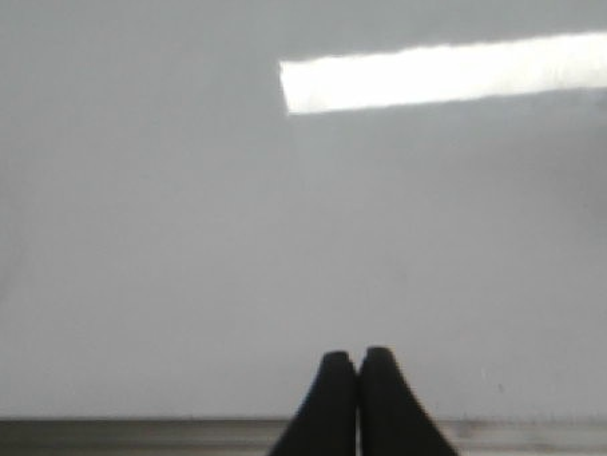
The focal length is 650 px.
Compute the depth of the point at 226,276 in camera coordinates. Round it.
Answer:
11 inches
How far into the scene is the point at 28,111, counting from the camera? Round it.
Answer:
13 inches
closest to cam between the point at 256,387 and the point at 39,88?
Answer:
the point at 256,387
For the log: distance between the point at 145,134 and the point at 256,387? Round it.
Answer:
5 inches
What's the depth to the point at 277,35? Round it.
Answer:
12 inches
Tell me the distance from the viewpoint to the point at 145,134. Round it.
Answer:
12 inches
